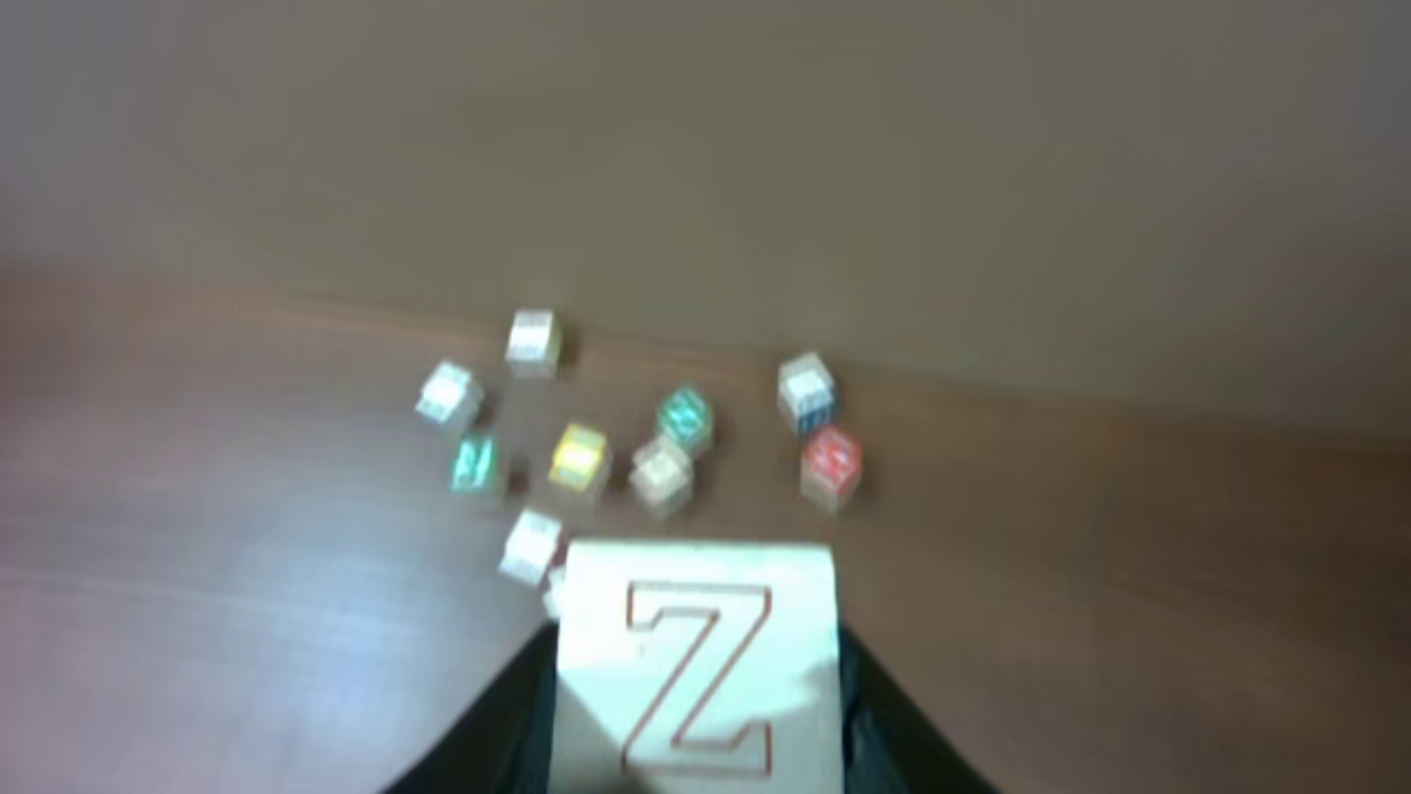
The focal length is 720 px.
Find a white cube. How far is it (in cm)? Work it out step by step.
Position in the image: (536, 334)
Edges: (534, 312), (534, 376)
Apparent size = 376 - 312 = 64 px
True size: about 5.2 cm
Distance from the camera = focal length * true size / apparent size = 720 * 5.2 / 64 = 58.5 cm
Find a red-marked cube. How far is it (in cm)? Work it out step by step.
Position in the image: (830, 477)
Edges: (813, 502), (847, 435)
Apparent size = sqrt((847 - 813)^2 + (502 - 435)^2) = 75 px
True size: about 5.4 cm
Distance from the camera = focal length * true size / apparent size = 720 * 5.4 / 75 = 51.8 cm
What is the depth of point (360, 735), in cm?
44.7
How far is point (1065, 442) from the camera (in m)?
0.507
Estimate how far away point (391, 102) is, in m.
0.414
